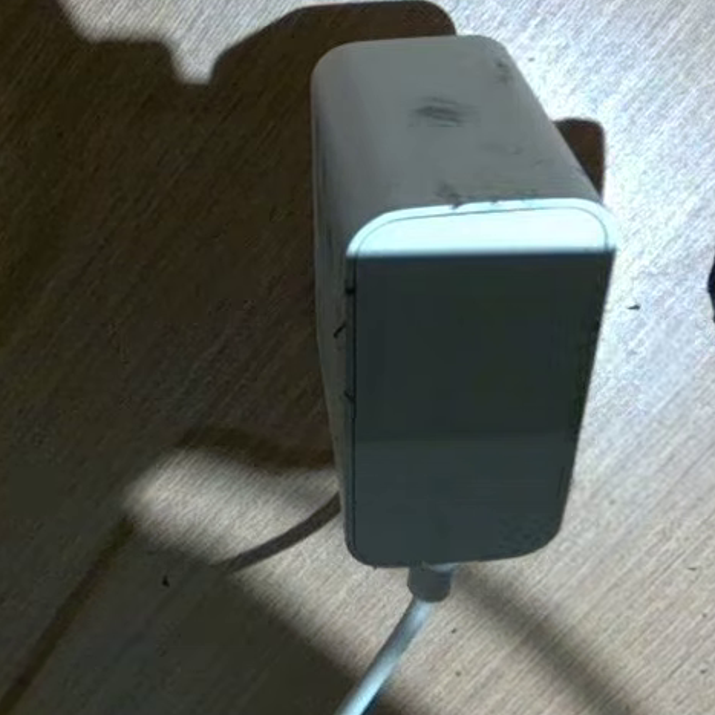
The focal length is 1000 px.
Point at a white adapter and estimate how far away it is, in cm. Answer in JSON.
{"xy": [461, 216], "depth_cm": 10.2}
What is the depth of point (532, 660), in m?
0.185
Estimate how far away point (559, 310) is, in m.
0.107
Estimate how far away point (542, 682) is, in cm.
18.6
